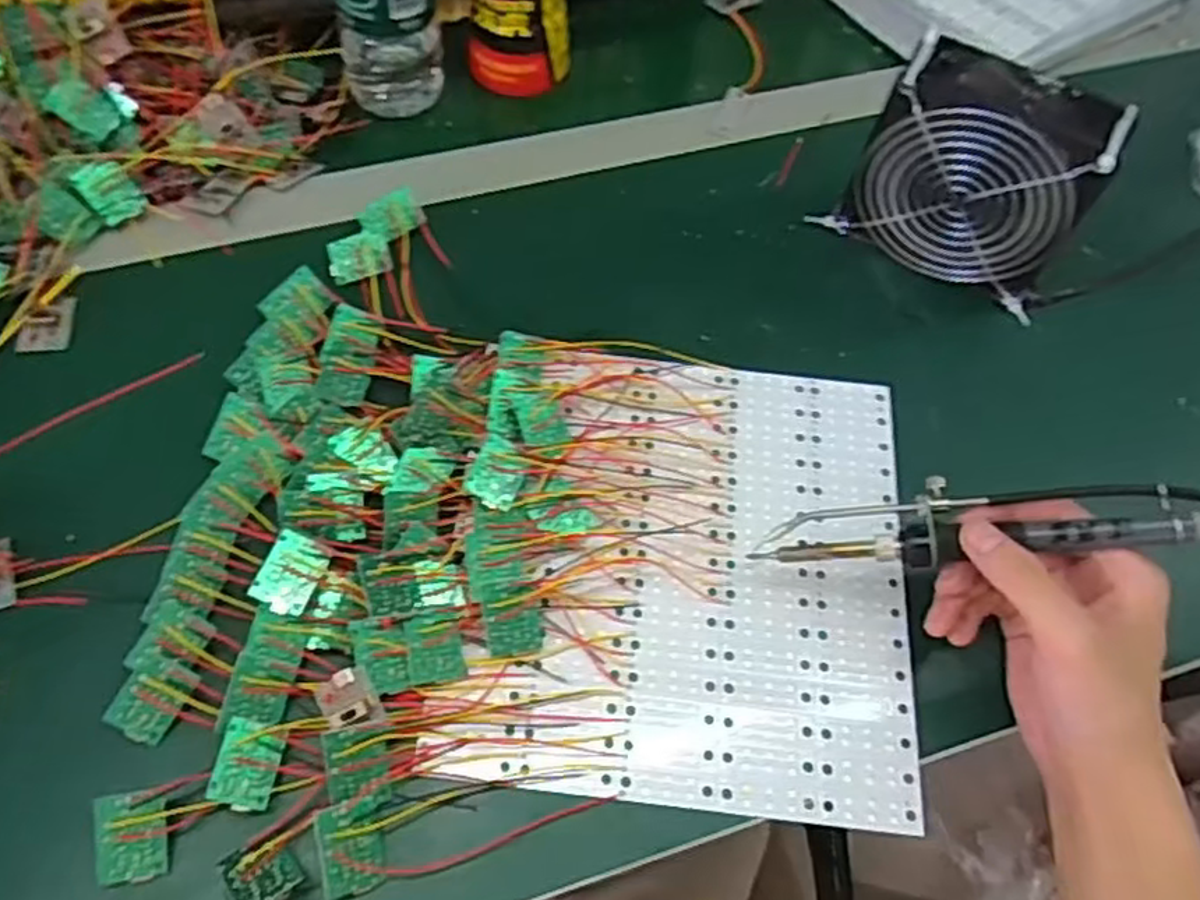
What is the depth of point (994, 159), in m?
0.48
